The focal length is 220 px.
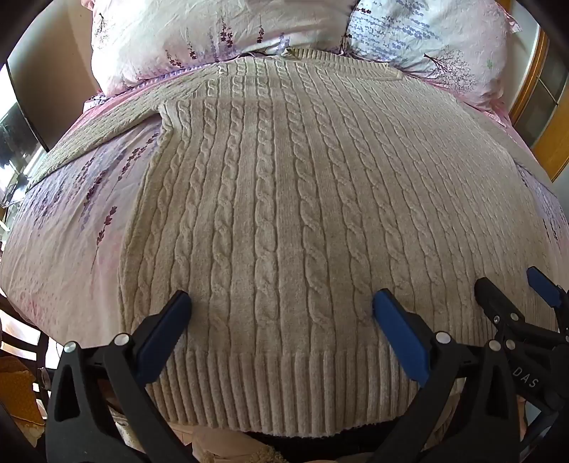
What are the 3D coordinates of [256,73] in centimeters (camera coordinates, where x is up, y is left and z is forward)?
(22.3, 3.7, 24.5)

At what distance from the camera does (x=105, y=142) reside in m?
0.201

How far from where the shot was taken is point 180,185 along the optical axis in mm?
149

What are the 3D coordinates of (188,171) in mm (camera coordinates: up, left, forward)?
(48, 75, 156)

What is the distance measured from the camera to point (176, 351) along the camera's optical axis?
9.5cm

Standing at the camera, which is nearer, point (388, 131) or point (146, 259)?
point (146, 259)

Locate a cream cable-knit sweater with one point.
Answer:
(277, 199)

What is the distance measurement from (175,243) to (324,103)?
0.200m

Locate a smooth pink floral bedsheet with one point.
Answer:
(70, 228)

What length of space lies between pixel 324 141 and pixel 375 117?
82mm

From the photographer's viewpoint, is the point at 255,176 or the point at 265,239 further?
the point at 255,176

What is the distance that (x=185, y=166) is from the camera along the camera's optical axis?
159 millimetres

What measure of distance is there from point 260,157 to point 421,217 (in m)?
0.127

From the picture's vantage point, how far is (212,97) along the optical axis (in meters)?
0.203

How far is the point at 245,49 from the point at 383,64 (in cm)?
25.0

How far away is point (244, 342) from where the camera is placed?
9.9 cm

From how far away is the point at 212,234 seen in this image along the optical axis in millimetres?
128

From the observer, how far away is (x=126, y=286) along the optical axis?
10.9cm

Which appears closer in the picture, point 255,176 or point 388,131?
point 255,176
